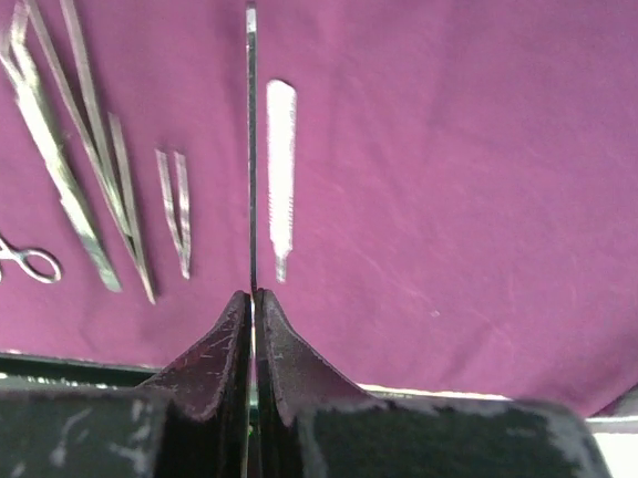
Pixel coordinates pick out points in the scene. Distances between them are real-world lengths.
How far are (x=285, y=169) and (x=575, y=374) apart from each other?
0.780ft

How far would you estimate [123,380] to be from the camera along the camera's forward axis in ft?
1.251

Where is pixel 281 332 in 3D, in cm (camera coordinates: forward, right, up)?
(10.6, -0.8, -2.1)

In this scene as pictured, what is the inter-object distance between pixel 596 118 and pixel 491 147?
4.0cm

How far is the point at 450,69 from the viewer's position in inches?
7.46

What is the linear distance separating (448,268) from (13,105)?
0.230m

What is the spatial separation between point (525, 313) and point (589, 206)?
81 millimetres

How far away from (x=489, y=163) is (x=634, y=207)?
7.3 cm

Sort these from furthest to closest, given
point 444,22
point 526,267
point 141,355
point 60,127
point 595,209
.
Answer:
point 141,355
point 526,267
point 595,209
point 60,127
point 444,22

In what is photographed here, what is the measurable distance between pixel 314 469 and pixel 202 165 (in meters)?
0.206

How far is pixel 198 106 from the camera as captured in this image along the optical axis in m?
0.202

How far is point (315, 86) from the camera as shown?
0.195m

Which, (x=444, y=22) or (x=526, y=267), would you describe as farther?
(x=526, y=267)

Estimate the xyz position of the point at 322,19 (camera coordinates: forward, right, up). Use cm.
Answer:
(17.7, 0.1, 8.1)

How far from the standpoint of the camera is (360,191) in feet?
0.764

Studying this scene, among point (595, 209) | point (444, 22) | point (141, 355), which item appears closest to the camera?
point (444, 22)

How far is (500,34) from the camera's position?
18.0cm

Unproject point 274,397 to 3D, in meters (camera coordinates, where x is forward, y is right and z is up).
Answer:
(0.072, -0.007, -0.024)

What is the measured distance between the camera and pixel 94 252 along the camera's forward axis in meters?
0.268

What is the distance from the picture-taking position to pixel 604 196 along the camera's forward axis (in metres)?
0.230

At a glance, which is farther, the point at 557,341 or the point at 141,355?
the point at 141,355

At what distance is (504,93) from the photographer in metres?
0.196

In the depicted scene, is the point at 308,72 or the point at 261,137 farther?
the point at 261,137
